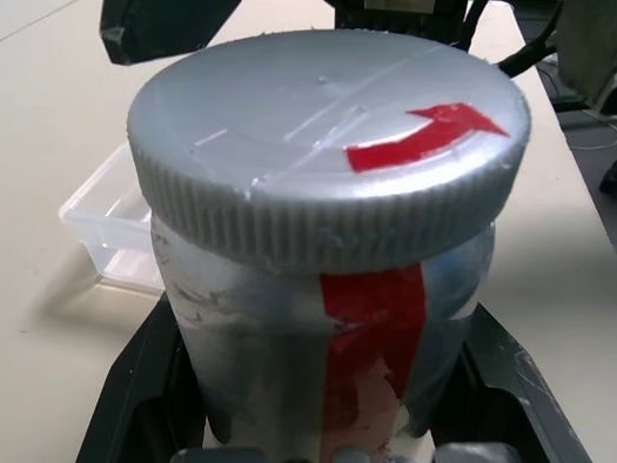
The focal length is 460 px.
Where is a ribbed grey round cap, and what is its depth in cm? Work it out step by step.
Location: (314, 151)
Endpoints: (133, 152), (522, 152)
Apparent size = 522 − 133 = 389 px
Physical size ≈ 5.0 cm
Distance from the camera = focal length × physical size / apparent size = 460 × 5.0 / 389 = 5.9 cm
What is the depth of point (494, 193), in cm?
5.6
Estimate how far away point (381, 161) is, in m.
0.053
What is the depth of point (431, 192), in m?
0.051
